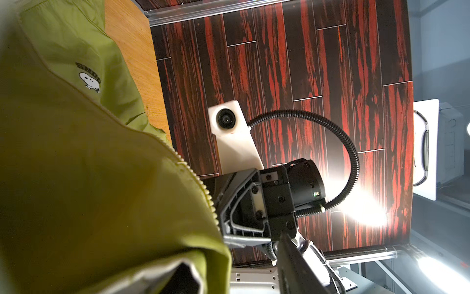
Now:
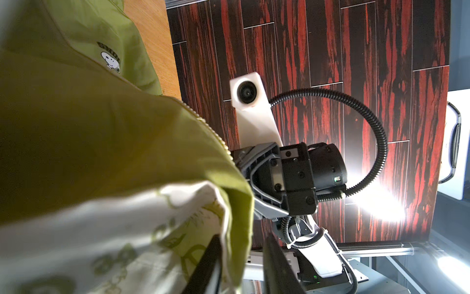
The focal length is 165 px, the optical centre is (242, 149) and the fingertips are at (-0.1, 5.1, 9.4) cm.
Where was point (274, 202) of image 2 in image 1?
[256, 233]
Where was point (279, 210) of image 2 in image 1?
[261, 240]
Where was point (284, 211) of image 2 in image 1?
[266, 239]
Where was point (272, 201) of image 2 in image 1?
[253, 233]
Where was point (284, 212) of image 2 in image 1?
[266, 239]
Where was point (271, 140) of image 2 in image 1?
[252, 165]
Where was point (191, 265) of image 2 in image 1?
out of view
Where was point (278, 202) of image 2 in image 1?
[260, 232]
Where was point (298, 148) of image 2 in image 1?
[278, 171]
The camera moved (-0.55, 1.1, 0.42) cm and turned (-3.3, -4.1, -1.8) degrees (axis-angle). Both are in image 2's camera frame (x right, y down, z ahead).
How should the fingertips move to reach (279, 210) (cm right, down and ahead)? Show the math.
Match in image 1: (261, 240)
Lens distortion: small, but non-square pixels can throw off triangulation
Depth ~ 14.8 cm
Right of the camera ~ 3.3 cm
Down from the camera ~ 5.1 cm
Offset = (right, down, depth) - fingertips = (3.3, 5.1, 14.8) - (-0.1, 5.1, 9.4) = (3.4, 0.0, 5.4) cm
Between the fingers? no
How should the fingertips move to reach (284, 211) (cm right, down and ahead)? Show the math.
Match in image 1: (266, 239)
Lens distortion: small, but non-square pixels can throw off triangulation
Depth ~ 15.5 cm
Right of the camera ~ 3.9 cm
Down from the camera ~ 5.4 cm
Offset = (right, down, depth) - fingertips = (3.9, 5.4, 15.5) - (-0.1, 5.1, 9.4) = (4.0, 0.3, 6.1) cm
Between the fingers? no
